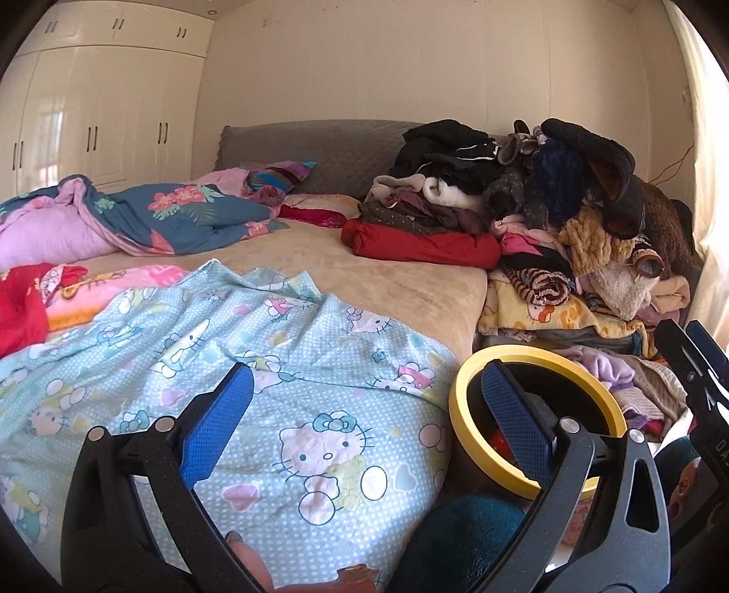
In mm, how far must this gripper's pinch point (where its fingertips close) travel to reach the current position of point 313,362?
265

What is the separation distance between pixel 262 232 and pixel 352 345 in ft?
2.610

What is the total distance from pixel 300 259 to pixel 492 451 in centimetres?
71.1

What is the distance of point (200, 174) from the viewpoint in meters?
2.391

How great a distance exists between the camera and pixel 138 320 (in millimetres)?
343

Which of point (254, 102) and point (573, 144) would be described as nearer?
point (573, 144)

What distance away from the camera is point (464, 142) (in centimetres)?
104.7

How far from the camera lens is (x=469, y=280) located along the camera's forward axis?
0.777 m

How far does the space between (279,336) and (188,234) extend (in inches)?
24.19

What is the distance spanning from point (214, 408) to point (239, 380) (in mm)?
20

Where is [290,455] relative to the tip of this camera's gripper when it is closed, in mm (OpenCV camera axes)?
(-69, 121, 95)

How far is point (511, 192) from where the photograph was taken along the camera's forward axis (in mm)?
801

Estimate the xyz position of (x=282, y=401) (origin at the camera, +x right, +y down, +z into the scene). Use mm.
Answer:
(-94, 127, 295)

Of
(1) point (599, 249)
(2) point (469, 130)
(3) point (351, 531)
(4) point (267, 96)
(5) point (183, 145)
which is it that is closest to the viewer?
(3) point (351, 531)

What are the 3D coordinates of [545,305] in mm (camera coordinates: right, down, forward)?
(592, 50, 777)

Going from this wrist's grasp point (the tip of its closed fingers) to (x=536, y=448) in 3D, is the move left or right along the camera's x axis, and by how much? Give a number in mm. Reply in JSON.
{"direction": "right", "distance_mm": 53}

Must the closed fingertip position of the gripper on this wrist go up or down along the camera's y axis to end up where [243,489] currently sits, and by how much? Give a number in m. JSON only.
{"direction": "down", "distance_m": 0.135}

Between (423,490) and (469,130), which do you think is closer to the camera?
(423,490)

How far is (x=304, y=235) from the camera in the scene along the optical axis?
1.082 meters

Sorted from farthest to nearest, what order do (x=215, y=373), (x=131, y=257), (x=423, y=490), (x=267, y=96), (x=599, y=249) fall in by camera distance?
(x=267, y=96) > (x=131, y=257) > (x=599, y=249) > (x=215, y=373) > (x=423, y=490)

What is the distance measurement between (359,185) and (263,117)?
1.219 m

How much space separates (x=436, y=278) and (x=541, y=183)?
0.520m

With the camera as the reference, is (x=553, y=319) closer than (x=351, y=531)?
No

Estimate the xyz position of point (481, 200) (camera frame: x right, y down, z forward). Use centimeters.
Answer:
(43.5, -33.3, 94.0)

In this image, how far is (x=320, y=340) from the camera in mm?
408

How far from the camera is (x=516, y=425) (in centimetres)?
7.8

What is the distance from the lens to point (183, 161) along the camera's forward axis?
7.547 ft
